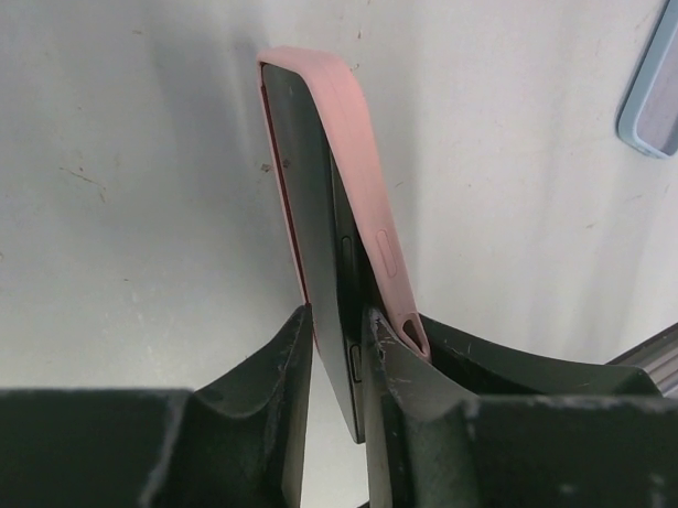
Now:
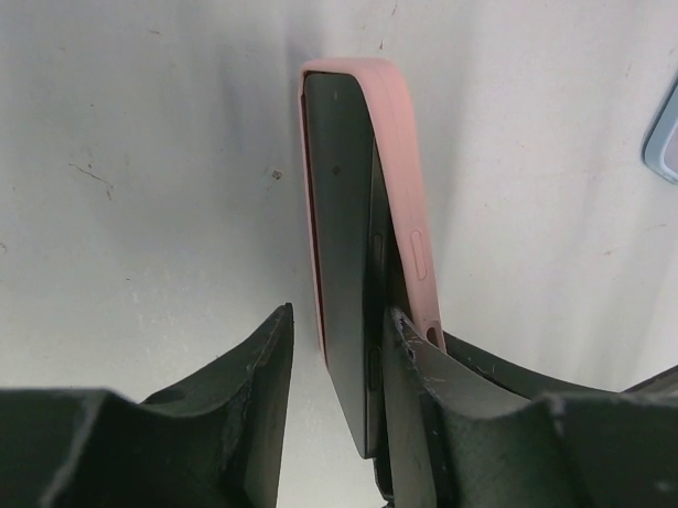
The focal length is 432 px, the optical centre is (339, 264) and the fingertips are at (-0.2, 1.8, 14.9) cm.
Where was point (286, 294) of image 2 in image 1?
[282, 287]
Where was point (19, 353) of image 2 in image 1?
[23, 358]
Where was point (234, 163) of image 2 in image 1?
[223, 159]
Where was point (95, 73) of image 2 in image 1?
[82, 77]
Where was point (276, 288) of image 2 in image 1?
[271, 281]
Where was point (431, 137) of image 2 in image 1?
[413, 122]
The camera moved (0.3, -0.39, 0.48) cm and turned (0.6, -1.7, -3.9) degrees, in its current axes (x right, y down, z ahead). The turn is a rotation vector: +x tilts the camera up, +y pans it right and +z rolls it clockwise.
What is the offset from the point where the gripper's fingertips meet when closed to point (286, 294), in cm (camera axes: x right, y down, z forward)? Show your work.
Same point in image 1: (282, 287)
Lens distortion: small
Corrected for the turn = (282, 287) rotated by (-0.6, 1.7, 3.9) degrees = (293, 288)
Shift in x = 293 - 286 = 7 px, too small to triangulate
Depth ≈ 21.2 cm
Right of the camera = (x - centre x) * depth / focal length = (286 - 339) * 21.2 / 432 = -2.6 cm
Down from the camera = (y - centre y) * depth / focal length = (294 - 264) * 21.2 / 432 = 1.5 cm
Offset = (right, down, depth) - fingertips = (-2.6, 1.5, 21.2) - (-0.2, 1.8, 14.9) = (-2.4, -0.3, 6.3) cm
Between the fingers? no
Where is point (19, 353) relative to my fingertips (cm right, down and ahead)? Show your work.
Same point in image 1: (23, 358)
Lens distortion: small
Corrected for the turn = (23, 358) rotated by (-0.6, 1.7, 3.9) degrees = (36, 340)
Shift in x = 36 - 19 = 17 px
Pixels from centre = 36 - 339 = -303 px
Depth = (focal length * move right - pixels from centre * move ahead) / shift = (432 * 0.3 - (-303) * 0.48) / 17 = (129.6 - (-145.44)) / 17 = 275.04 / 17 = 16.2 cm
Right of the camera ≈ -12.2 cm
Down from the camera ≈ 3.4 cm
Offset = (right, down, depth) - fingertips = (-12.2, 3.4, 16.2) - (-0.2, 1.8, 14.9) = (-12.0, 1.6, 1.3) cm
Between the fingers? no
